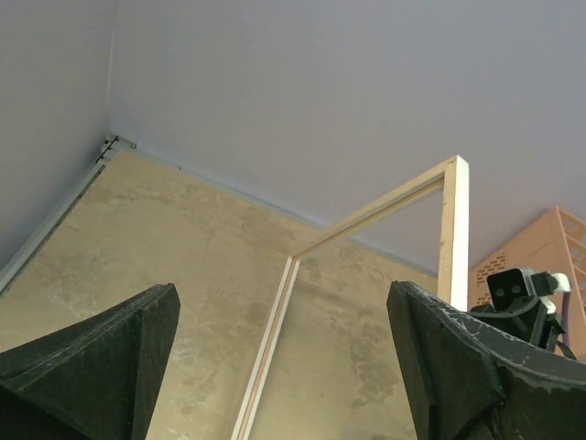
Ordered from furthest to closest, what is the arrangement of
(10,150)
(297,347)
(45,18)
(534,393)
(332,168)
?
(332,168), (297,347), (10,150), (45,18), (534,393)

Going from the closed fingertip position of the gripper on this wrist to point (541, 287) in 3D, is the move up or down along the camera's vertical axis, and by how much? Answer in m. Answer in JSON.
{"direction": "down", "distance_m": 0.039}

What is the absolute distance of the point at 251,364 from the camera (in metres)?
0.602

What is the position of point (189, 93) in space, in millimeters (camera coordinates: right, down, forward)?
(-182, -223, 697)

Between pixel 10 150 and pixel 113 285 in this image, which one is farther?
pixel 113 285

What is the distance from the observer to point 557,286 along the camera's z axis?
37.1 cm

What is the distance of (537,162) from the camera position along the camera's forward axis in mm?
677

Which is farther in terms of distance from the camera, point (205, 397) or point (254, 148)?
point (254, 148)

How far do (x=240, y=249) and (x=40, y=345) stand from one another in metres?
0.641

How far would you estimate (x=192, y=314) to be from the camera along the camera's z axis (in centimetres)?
61.5

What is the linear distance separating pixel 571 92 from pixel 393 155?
288 millimetres

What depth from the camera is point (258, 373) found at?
23.28 inches

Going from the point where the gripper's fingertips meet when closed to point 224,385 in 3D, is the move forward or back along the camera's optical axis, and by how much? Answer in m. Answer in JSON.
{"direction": "forward", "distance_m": 0.421}

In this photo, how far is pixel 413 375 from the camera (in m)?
0.122

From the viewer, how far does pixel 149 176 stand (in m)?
0.752

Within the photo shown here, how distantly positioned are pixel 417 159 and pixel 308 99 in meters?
0.228

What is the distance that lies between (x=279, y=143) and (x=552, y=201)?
0.528m

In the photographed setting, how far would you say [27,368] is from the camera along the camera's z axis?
71 mm

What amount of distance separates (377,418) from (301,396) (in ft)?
0.442

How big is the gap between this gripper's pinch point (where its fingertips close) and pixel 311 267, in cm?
62.3

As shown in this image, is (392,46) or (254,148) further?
(254,148)

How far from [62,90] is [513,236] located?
84.9 cm

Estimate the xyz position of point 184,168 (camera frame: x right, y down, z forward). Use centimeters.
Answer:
(-21.7, -10.4, 79.7)

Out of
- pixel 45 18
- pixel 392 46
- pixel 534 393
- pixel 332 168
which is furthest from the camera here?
pixel 332 168

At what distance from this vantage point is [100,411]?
93mm

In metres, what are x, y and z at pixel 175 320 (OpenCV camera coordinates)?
(-0.044, 0.037, 0.148)

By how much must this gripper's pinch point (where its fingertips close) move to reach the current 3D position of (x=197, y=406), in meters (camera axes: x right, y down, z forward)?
(-0.127, 0.228, 0.389)
